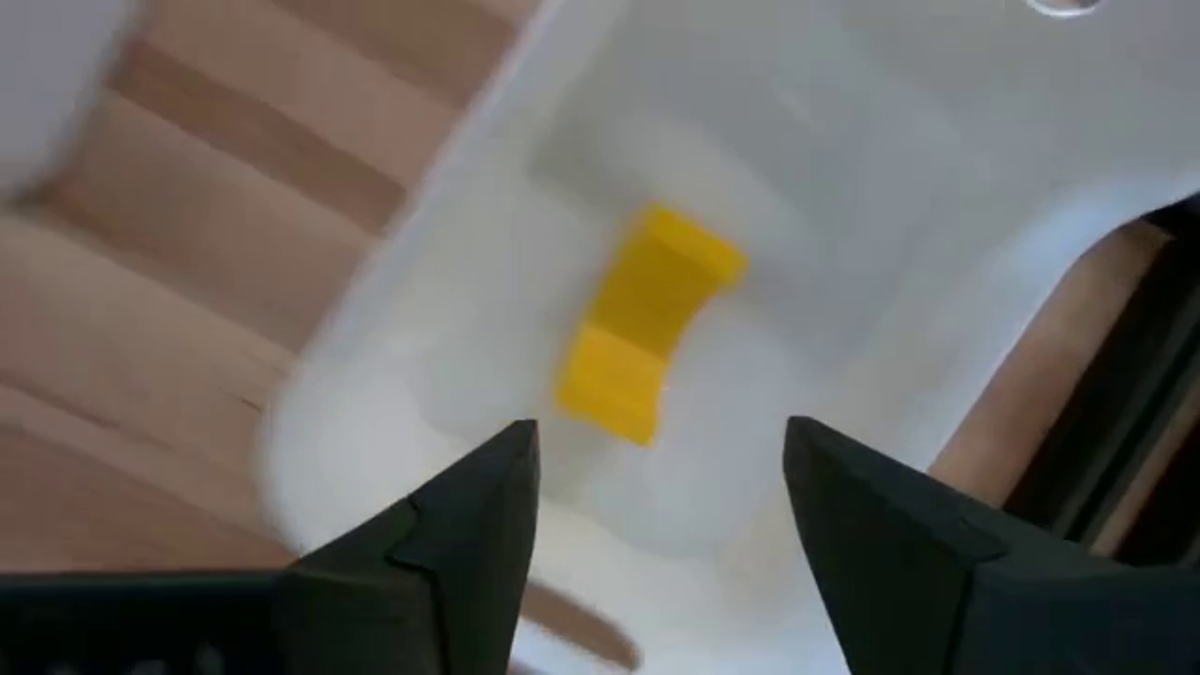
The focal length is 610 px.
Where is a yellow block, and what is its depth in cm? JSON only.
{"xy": [677, 265], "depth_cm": 18.6}
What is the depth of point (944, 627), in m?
0.064
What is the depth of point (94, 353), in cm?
17.7
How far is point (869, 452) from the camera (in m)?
0.089
